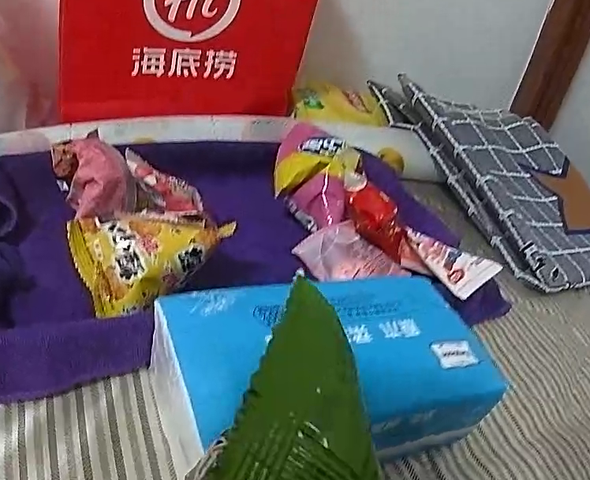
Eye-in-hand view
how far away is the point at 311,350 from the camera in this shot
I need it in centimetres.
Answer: 8.0 centimetres.
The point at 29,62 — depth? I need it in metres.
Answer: 0.454 metres.
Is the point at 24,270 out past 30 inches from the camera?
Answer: No.
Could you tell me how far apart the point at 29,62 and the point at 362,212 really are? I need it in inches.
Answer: 15.7 inches.
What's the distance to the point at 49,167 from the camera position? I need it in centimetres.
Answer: 35.1 centimetres.
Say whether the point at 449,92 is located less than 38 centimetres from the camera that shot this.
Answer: No.
